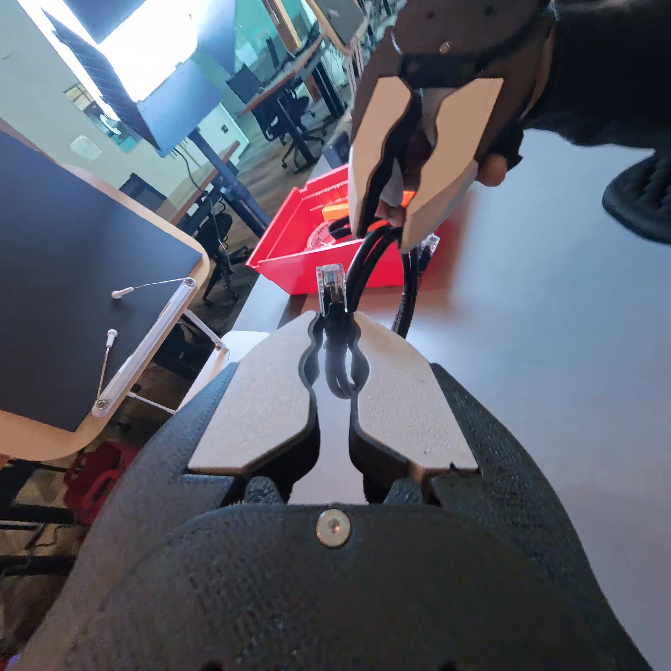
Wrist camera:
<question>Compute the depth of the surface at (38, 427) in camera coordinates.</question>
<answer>About 31.4 centimetres from the camera.</answer>
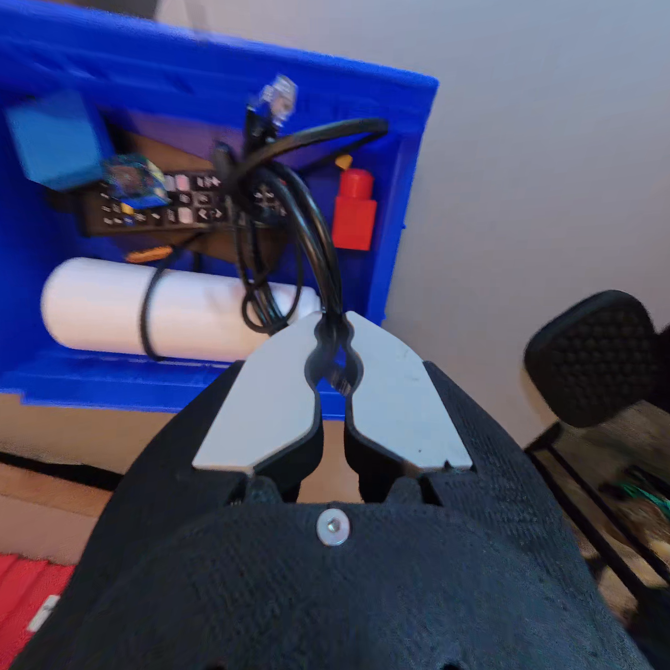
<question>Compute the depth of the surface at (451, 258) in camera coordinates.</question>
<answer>About 27.4 centimetres from the camera.</answer>
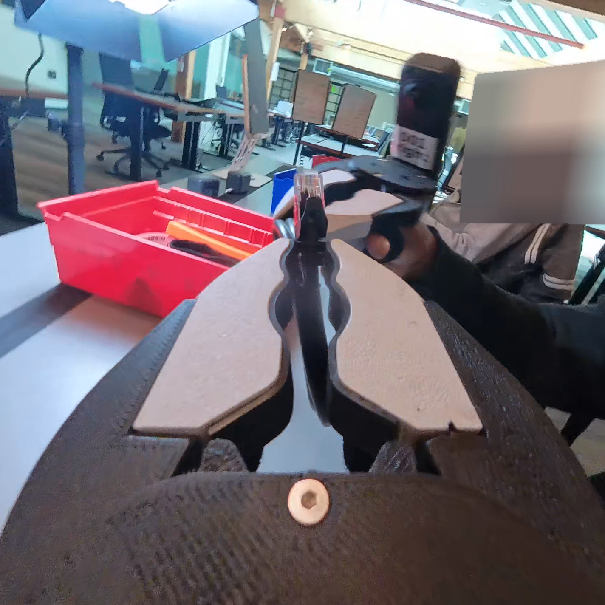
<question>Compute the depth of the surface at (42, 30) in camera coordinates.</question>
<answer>About 45.9 centimetres from the camera.</answer>
